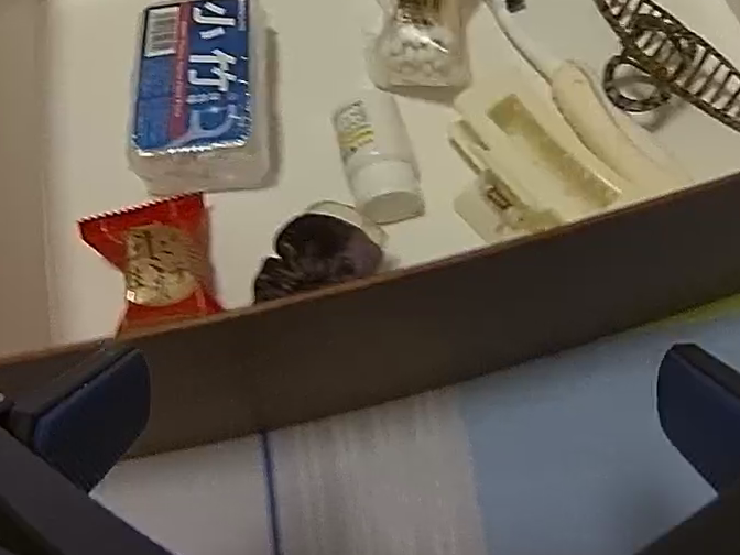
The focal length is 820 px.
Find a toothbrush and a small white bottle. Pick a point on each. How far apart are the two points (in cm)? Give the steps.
Toothbrush: pixel (577, 94), depth ≈ 33.6 cm
Small white bottle: pixel (376, 149), depth ≈ 31.3 cm
Offset across the image ≈ 8.6 cm
Depth offset = 33.6 − 31.3 = 2.3 cm
Straight-line distance = √(offset across the image² + depth offset²) = √(8.6² + 2.3²) = 8.9 cm
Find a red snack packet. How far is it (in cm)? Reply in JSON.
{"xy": [155, 242], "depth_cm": 29.2}
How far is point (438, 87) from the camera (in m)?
0.35
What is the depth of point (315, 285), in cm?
28.3
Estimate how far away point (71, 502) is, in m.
0.07
